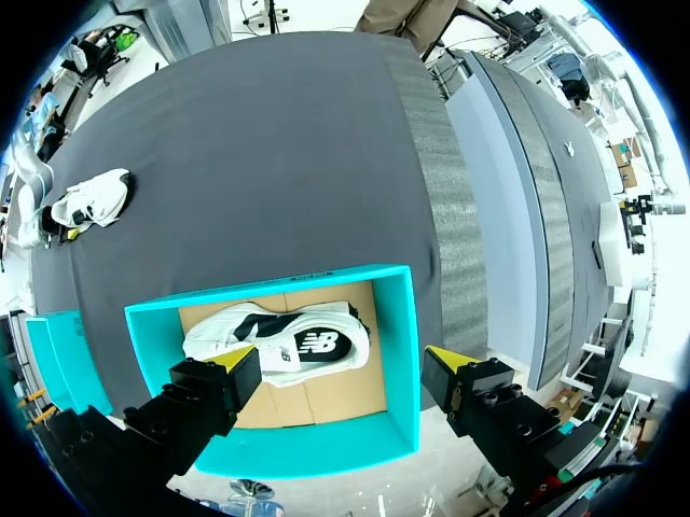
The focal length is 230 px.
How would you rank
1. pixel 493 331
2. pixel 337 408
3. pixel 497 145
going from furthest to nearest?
1. pixel 493 331
2. pixel 497 145
3. pixel 337 408

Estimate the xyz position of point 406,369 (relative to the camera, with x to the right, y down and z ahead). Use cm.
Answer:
(8.4, 13.9, 26.8)

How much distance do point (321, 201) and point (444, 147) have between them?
0.980 ft

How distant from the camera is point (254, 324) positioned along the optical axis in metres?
0.287

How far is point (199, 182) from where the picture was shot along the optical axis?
0.335m

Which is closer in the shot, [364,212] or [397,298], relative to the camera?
[397,298]

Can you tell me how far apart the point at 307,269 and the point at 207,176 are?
0.254 meters

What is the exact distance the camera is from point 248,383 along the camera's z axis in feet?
0.313

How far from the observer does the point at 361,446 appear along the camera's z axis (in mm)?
286

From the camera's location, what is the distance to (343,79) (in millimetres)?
377

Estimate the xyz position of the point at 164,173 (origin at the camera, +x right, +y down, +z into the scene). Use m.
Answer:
(-0.354, -0.179, 0.321)

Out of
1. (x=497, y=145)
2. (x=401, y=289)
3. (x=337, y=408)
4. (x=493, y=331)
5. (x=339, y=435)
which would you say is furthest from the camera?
(x=493, y=331)

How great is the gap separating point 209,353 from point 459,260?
0.468 meters

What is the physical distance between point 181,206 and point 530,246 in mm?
913

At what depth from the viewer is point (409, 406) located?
0.884ft

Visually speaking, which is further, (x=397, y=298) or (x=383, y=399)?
(x=383, y=399)

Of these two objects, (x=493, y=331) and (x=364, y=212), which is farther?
(x=493, y=331)

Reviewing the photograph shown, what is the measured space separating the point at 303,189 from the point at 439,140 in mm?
312

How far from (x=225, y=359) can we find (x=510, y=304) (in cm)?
87.6

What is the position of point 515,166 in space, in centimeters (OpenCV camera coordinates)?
(55.3, -31.4, 52.3)

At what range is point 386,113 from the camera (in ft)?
1.279

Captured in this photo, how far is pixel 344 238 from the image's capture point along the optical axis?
37.5 cm

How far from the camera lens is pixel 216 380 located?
0.224ft
